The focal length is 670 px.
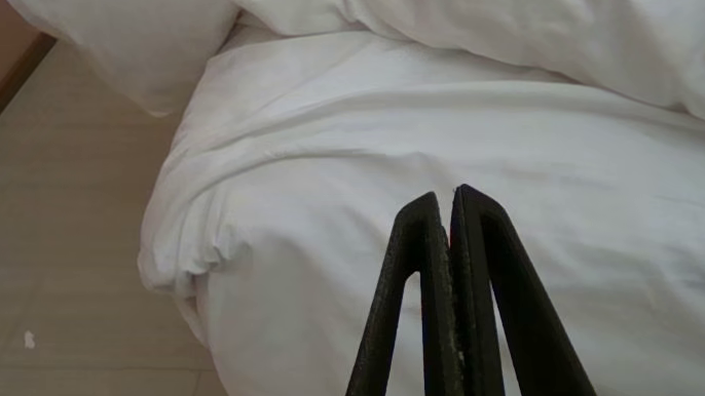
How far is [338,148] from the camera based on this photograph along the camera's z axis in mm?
383

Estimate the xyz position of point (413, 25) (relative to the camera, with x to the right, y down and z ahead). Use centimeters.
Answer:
(3.8, -10.7, 42.3)

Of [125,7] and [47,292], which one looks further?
[47,292]

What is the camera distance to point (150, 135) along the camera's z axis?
133.0cm

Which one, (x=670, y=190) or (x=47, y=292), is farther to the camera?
(x=47, y=292)

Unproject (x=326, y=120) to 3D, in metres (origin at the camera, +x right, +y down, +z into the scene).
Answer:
(-0.015, -0.045, 0.400)

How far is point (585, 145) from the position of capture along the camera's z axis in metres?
0.38

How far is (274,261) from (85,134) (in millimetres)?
1080

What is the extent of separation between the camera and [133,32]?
1.745 ft

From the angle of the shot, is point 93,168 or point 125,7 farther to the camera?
point 93,168

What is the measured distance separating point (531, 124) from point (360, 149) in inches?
3.93

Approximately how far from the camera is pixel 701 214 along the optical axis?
35.5 cm

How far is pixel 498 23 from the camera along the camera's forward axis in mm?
382

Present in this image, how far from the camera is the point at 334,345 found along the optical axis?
15.93 inches

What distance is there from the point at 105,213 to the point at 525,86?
3.160ft

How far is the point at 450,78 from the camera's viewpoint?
0.41 meters

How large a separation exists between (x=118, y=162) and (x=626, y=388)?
108.8 cm

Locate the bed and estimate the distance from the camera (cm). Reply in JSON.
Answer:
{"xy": [262, 357], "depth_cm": 43.2}
